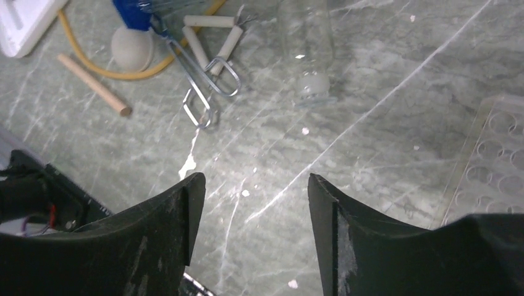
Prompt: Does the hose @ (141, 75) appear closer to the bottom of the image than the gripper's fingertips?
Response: no

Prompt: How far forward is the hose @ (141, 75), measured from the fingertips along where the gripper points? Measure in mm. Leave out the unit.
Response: 203

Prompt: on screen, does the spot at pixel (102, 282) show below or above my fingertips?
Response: below

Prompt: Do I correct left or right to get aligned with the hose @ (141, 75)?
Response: left

